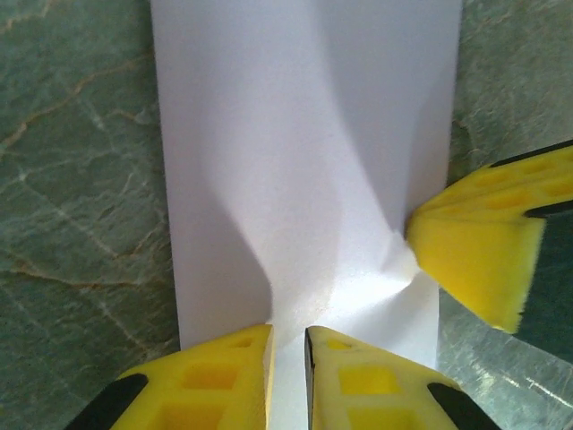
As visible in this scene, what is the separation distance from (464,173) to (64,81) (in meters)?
0.122

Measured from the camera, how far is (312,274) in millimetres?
101

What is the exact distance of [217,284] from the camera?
0.086 m

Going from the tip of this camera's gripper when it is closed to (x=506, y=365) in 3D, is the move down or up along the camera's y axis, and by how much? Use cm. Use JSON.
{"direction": "down", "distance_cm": 4.4}

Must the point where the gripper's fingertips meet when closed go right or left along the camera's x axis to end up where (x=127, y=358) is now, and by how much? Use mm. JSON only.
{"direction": "left", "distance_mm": 37}

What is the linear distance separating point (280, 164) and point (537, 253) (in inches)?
2.60

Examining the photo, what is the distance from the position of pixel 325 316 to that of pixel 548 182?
73 mm

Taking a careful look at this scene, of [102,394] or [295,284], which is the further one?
[295,284]

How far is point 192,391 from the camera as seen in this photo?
0.062 meters

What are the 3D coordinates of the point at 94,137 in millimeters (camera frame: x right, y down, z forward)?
(-36, -15, 67)

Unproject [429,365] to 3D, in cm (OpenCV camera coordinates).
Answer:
(6.1, 6.2, 14.5)

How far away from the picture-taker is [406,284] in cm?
12.3

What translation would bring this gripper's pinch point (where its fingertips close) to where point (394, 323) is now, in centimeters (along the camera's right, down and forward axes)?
(3.9, 0.4, 3.1)

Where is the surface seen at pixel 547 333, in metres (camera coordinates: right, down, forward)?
(0.070, 0.031, 0.091)

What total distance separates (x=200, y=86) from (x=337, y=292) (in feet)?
0.227

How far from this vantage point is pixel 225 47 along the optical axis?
74 millimetres

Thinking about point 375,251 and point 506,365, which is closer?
point 375,251

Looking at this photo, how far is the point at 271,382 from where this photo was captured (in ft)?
0.331

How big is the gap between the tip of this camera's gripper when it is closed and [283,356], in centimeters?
1.1

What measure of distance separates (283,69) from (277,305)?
61 mm

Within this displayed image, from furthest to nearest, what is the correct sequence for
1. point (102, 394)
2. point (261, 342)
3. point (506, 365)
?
point (506, 365) → point (261, 342) → point (102, 394)

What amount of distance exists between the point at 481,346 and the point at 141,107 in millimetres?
176

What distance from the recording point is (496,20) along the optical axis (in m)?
0.114

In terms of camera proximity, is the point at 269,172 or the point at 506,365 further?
the point at 506,365

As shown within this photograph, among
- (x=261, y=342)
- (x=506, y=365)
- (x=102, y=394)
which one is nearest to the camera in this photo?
(x=102, y=394)

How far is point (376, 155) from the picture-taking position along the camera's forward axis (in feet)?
0.334

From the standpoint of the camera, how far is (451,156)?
0.120m
